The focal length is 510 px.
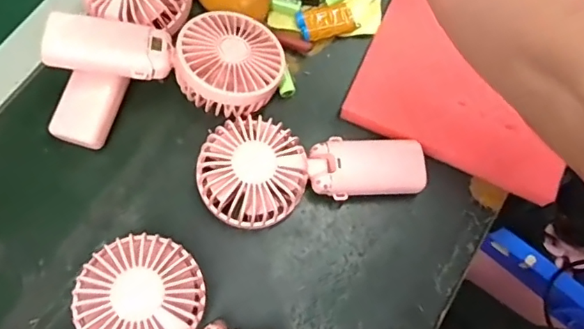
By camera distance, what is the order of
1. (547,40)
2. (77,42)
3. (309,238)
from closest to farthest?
(547,40) → (77,42) → (309,238)

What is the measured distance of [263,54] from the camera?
16.72 inches

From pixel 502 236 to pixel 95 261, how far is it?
1.531ft

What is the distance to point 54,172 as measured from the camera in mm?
421

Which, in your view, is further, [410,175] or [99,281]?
[410,175]

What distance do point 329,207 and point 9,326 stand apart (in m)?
0.262

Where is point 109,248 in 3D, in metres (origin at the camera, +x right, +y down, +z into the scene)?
(-0.125, 0.057, 0.352)

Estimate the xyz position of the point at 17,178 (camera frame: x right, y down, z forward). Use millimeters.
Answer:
(-223, 11, 416)

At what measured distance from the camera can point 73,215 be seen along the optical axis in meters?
0.417

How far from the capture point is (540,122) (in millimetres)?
351

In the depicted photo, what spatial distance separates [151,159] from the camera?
1.439 ft

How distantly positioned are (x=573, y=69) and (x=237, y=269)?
0.278 metres

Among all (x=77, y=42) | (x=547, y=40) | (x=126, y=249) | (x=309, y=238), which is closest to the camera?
(x=547, y=40)

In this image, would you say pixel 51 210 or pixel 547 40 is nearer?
pixel 547 40

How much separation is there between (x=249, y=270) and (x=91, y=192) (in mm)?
146

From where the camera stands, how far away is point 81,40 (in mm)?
389

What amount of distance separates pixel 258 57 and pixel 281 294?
193 mm

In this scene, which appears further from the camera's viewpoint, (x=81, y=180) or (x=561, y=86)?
(x=81, y=180)

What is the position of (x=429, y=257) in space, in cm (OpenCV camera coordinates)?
(11.4, 7.7, 42.9)

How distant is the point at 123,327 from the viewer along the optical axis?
0.336 m

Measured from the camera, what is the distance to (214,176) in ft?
1.321

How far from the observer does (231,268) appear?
41.4cm

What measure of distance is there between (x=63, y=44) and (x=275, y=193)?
197 mm
